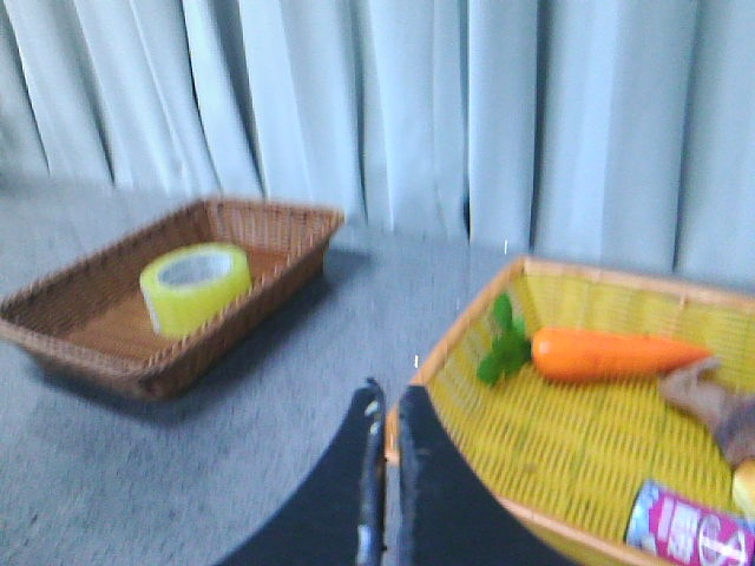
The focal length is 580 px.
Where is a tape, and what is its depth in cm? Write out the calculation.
Pixel: (186, 285)
Opposite edges: (145, 302), (249, 271)
Size in the image = sqrt((249 - 145)**2 + (302 - 271)**2) = 109 px
True size ~ 10.7 cm
Distance = focal length * true size / size in the image = 580 * 10.7 / 109 = 56.9 cm
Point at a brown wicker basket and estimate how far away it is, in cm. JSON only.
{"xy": [79, 318], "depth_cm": 63.6}
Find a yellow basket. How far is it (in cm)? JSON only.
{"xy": [564, 454], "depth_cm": 42.8}
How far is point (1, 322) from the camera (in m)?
0.538
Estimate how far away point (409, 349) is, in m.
0.571
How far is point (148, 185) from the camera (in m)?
1.038
